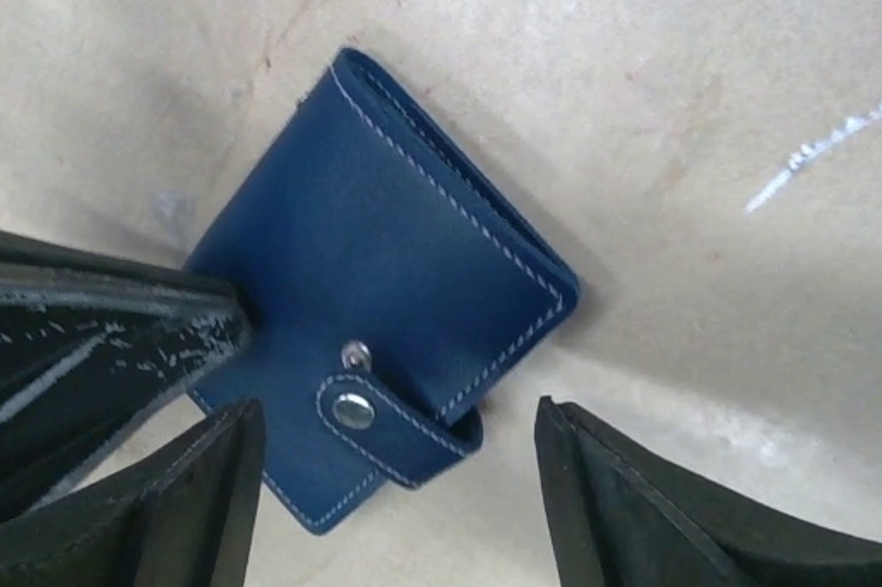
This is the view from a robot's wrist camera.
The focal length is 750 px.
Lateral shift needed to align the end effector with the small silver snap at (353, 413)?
0.010 m left.
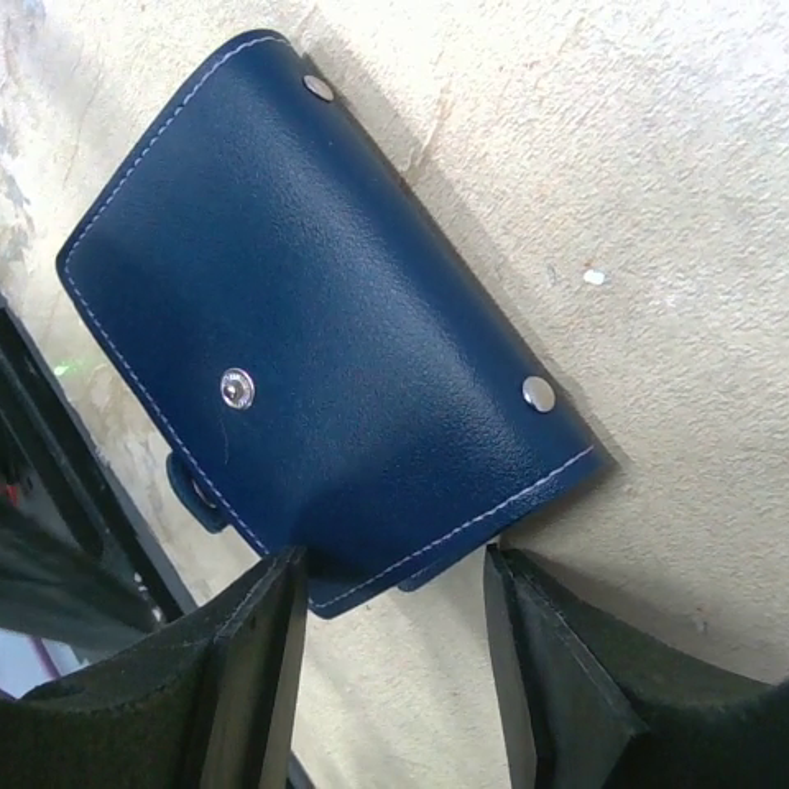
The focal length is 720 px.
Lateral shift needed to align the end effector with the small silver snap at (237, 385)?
0.033 m left.
